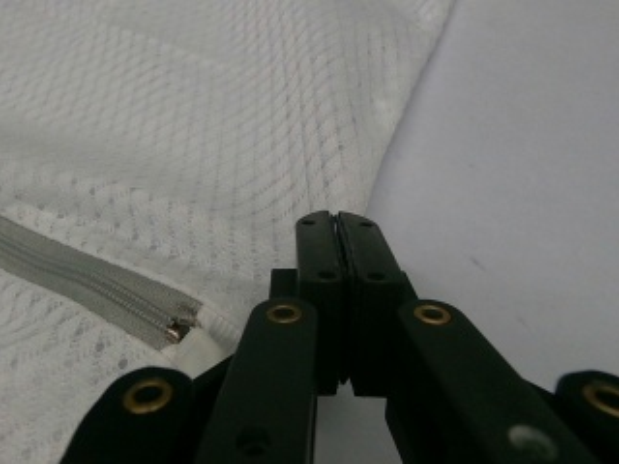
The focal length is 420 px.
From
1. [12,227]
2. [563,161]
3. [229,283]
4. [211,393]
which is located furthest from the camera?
[563,161]

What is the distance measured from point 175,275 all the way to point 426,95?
0.121 metres

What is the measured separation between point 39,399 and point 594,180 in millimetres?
180

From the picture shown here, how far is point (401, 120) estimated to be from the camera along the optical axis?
0.533ft

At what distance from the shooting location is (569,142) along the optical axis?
0.521ft

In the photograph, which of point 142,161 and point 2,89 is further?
point 2,89

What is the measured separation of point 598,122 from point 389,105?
81mm

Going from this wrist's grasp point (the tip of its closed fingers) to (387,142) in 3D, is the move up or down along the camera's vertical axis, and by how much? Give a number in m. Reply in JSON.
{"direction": "up", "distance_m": 0.039}

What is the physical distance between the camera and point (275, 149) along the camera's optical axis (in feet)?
0.485

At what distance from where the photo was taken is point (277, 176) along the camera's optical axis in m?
0.139

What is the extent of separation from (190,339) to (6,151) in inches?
4.38

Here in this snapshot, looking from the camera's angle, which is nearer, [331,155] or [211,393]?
[211,393]

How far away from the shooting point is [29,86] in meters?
0.172

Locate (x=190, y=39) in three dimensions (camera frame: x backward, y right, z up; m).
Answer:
(-0.184, -0.053, 0.085)

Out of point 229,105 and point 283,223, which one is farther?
point 229,105

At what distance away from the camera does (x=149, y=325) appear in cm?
10.1

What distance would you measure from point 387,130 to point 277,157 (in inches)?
1.72

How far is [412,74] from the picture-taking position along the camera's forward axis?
0.570 feet

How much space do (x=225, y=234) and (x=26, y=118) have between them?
0.360 ft

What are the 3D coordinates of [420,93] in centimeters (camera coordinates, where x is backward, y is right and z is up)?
(-17.1, 4.5, 5.6)

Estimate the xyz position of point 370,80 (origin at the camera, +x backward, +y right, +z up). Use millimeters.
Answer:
(-170, 25, 61)

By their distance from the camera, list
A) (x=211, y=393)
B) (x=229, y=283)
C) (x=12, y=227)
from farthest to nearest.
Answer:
(x=12, y=227), (x=229, y=283), (x=211, y=393)

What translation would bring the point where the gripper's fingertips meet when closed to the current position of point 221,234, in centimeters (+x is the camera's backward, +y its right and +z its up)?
(-0.8, -3.1, 0.6)

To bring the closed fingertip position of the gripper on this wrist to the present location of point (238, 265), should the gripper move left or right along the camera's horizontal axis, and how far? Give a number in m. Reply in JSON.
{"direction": "left", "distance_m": 0.025}

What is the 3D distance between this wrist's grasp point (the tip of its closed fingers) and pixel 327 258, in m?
0.027

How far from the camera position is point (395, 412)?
7.5 cm

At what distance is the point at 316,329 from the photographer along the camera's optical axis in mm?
68
